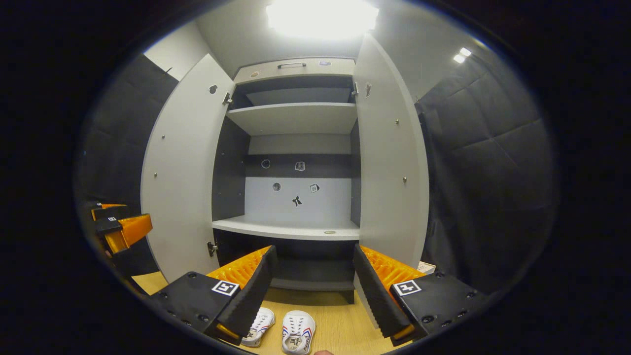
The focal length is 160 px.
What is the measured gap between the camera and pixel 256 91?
0.544 metres

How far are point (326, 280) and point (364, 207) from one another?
0.971 feet

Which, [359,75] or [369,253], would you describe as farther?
[359,75]

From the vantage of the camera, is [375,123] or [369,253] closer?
[369,253]

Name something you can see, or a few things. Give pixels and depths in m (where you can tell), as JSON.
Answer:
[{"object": "floor", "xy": [340, 325]}, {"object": "shoe cabinet", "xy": [295, 148], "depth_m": 0.727}]

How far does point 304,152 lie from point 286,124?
0.567ft

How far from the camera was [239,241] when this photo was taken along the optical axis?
586 millimetres

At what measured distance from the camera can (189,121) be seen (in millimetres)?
293

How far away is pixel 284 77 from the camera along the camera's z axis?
46.4 centimetres

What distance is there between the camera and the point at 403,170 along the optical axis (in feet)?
0.616

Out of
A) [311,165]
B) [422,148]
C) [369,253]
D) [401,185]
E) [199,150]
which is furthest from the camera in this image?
[311,165]

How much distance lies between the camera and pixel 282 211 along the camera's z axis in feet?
2.289

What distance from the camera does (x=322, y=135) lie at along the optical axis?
0.729 meters

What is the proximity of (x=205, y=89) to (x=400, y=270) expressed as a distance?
0.597 meters

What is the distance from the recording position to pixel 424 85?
2.903 ft

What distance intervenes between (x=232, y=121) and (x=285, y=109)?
0.237m

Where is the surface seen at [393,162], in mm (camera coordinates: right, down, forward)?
(117, -32, 218)

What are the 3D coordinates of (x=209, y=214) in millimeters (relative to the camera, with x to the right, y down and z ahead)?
(-344, 122, 416)
